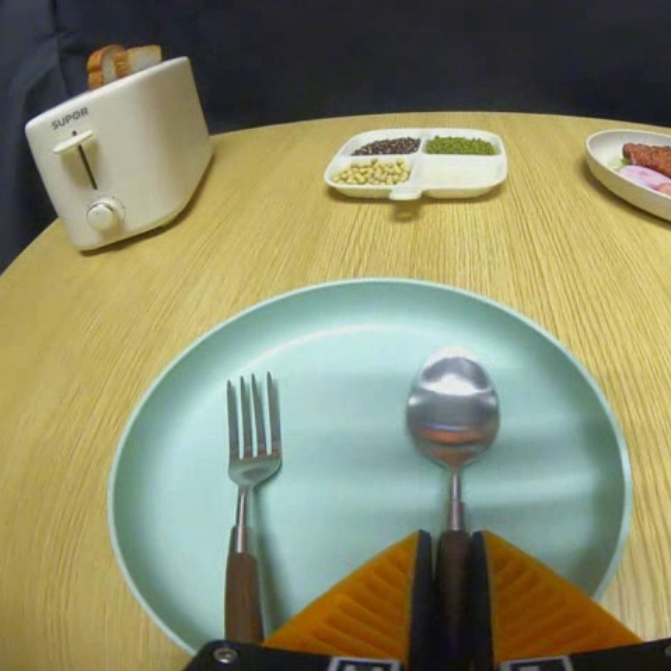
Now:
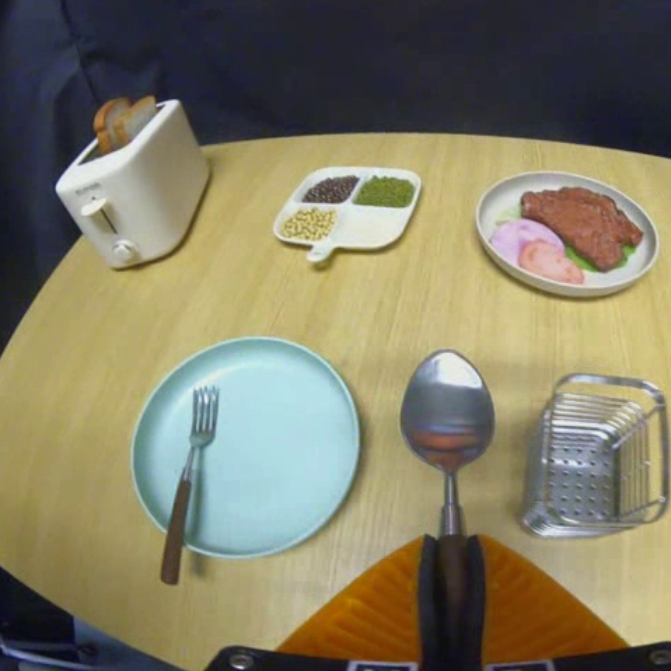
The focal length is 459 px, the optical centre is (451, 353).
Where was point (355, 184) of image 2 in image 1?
[416, 142]
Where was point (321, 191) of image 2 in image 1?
[375, 148]
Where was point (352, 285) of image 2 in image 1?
[458, 232]
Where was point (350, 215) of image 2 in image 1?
[427, 163]
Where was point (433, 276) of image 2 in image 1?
[563, 220]
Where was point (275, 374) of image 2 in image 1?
[388, 341]
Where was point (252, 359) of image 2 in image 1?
[340, 321]
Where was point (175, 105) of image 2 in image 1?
[183, 60]
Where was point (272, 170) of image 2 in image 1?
[295, 143]
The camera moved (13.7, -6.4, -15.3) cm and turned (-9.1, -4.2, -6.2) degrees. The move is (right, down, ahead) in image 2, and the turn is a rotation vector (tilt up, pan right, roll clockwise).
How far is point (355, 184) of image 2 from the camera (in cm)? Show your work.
In image 1: (416, 142)
Lens distortion: too large to triangulate
Estimated depth ~ 51.6 cm
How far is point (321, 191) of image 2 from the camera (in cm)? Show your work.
In image 1: (375, 148)
Lens distortion: too large to triangulate
Estimated depth ~ 51.0 cm
